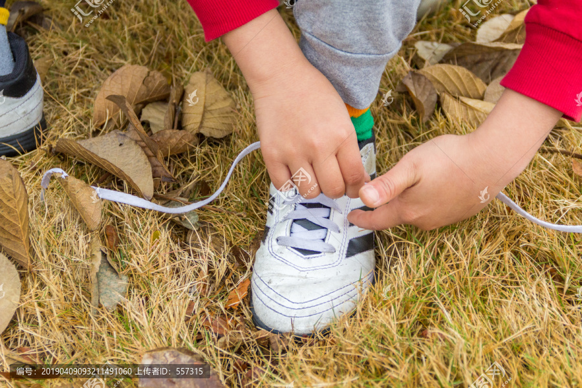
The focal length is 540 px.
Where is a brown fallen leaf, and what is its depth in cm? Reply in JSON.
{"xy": [114, 158], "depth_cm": 36.6}
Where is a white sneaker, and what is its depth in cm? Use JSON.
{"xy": [311, 260], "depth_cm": 34.1}
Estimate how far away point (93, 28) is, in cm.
48.6
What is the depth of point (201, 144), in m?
0.414
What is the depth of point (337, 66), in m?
0.302
